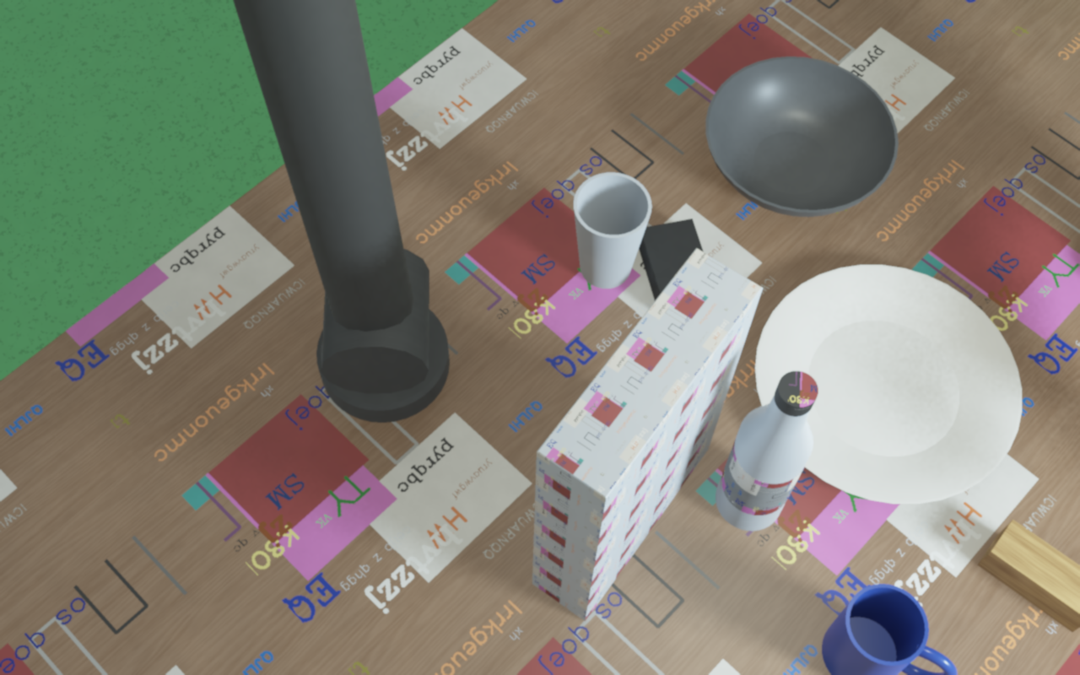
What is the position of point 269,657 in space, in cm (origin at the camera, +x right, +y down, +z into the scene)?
(-22.8, 27.0, 108.6)

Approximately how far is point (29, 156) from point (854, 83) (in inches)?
61.62

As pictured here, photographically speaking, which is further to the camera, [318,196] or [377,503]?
[377,503]

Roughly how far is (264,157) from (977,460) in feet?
4.92

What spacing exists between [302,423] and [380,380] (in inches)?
4.13

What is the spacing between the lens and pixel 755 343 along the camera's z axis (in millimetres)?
1232

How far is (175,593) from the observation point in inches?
43.73

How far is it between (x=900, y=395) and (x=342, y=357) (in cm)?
51.9

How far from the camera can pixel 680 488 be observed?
45.70 inches

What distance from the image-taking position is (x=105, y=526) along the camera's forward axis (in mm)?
1138

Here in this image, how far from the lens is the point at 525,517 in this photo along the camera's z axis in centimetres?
114.8

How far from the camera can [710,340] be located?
896mm

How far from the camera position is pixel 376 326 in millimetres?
1074

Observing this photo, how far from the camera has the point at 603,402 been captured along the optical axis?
2.864 feet

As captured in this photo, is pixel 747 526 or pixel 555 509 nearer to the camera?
pixel 555 509

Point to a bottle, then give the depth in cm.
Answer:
[768, 455], 101.2 cm

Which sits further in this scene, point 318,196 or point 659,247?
point 659,247

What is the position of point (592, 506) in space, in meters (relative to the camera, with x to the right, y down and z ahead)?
(0.036, 0.114, 0.869)

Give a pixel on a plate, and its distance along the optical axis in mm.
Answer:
(895, 382), 1211 mm
